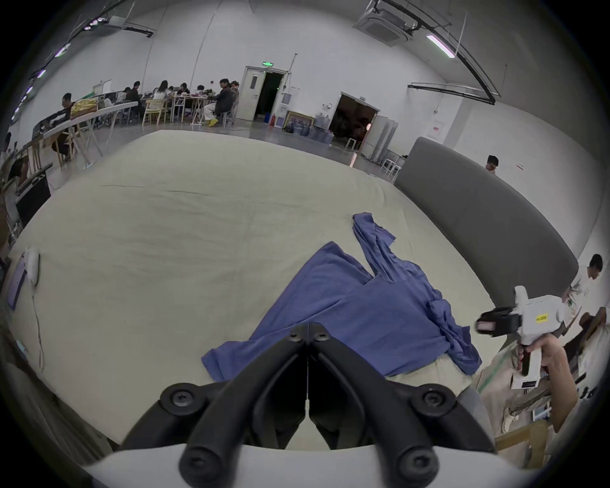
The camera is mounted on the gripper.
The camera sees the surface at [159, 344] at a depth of 17.0 cm.
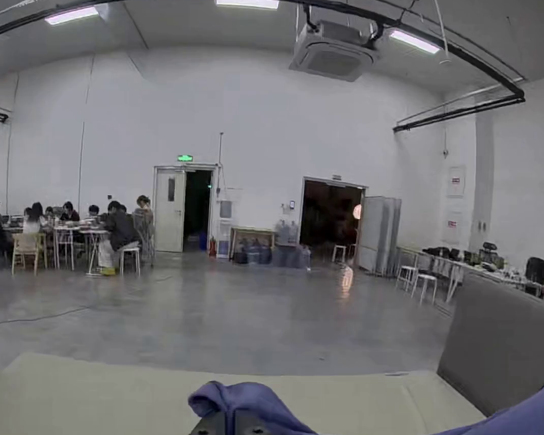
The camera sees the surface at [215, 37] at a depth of 624.9 cm.
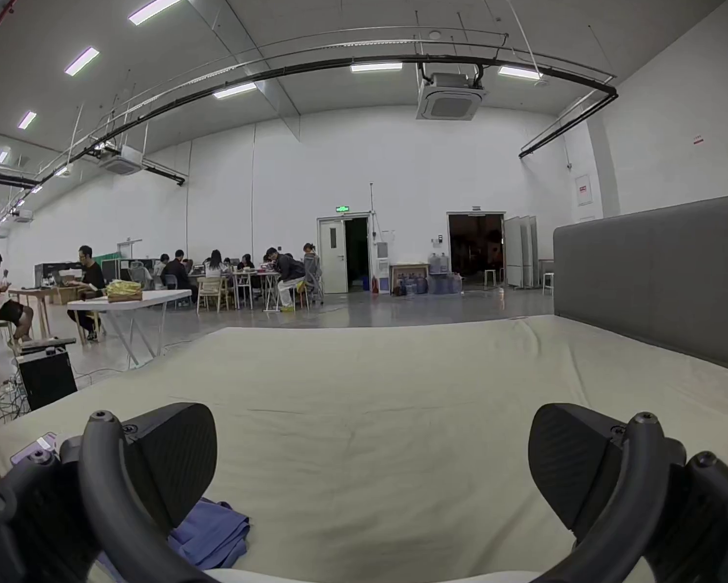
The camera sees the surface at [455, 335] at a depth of 124.9 cm.
